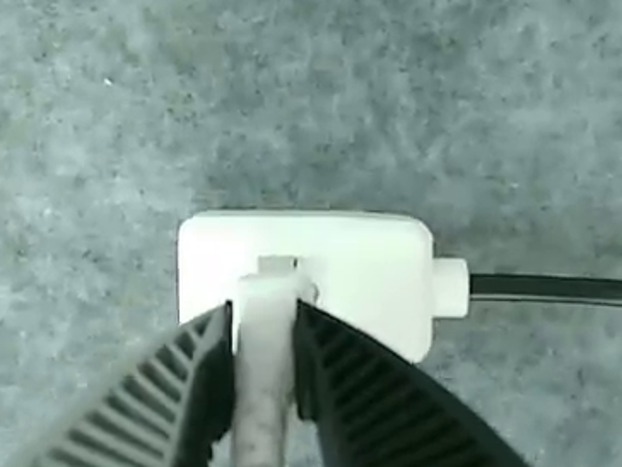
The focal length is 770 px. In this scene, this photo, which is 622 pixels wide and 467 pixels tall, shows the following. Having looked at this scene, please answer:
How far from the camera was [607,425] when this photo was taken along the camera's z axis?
0.155 m

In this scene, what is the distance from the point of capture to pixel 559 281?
0.144 meters

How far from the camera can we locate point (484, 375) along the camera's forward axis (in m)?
0.153

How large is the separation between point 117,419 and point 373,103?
0.069 metres

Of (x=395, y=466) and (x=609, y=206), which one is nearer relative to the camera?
(x=395, y=466)

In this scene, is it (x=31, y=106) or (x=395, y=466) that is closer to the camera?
(x=395, y=466)

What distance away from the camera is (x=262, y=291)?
0.431 ft

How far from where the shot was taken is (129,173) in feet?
0.477

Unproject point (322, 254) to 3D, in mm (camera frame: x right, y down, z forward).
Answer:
(2, 4, 137)

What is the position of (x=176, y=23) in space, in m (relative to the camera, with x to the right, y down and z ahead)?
(-0.024, -0.037, 0.135)

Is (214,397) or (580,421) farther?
(580,421)

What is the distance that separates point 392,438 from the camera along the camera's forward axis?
9.5cm

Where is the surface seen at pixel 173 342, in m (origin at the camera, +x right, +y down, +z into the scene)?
(-0.021, 0.016, 0.117)

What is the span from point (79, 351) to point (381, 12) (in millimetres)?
89

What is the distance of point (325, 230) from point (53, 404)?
0.070 meters

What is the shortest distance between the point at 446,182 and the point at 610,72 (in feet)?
0.112

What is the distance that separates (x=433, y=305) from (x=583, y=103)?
0.147 ft

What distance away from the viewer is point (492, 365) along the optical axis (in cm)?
15.2

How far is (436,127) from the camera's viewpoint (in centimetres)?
13.8

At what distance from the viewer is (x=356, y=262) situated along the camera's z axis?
0.448ft

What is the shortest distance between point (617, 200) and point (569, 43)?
0.100 feet
